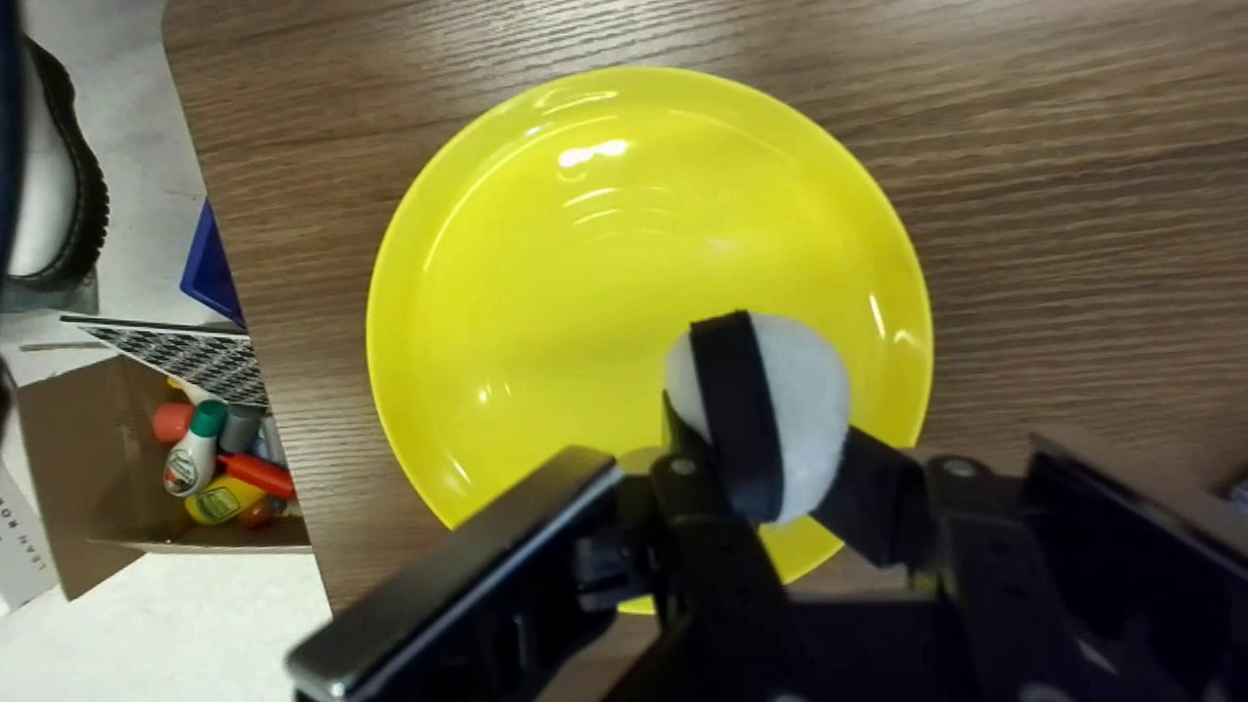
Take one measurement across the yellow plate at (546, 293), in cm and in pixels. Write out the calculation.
Actual size ~ 18.5 cm
Edge pixels: (365, 327), (905, 231)
Size in pixels = sqrt((905 - 365)**2 + (327 - 231)**2) = 548 px
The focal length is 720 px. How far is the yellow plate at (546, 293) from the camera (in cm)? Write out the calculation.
Depth = focal length * actual size / size in pixels = 720 * 18.5 / 548 = 24.3 cm
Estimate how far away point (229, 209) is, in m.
0.27
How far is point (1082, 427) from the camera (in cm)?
25.4
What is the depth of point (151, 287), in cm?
107.8
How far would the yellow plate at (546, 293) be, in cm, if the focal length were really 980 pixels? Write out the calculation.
Depth = focal length * actual size / size in pixels = 980 * 18.5 / 548 = 33.1 cm
